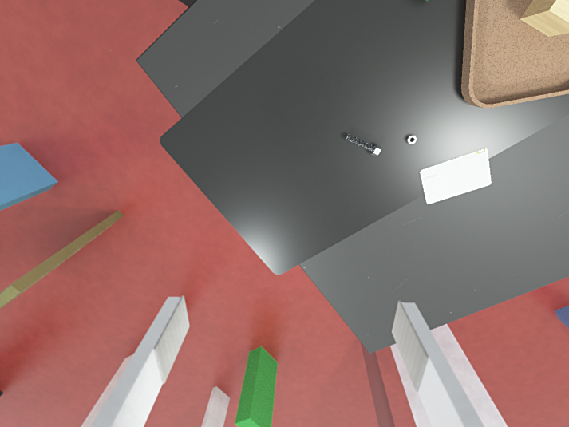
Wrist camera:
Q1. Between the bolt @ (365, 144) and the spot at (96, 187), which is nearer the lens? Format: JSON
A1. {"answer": "bolt @ (365, 144)"}

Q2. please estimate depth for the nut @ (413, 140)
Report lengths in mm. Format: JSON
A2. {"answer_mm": 367}

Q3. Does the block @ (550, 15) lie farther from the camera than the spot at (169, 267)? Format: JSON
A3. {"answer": false}

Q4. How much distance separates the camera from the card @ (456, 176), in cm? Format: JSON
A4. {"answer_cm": 38.5}

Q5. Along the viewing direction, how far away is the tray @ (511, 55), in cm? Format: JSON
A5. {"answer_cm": 32.0}

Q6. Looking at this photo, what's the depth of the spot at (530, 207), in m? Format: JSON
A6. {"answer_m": 0.399}

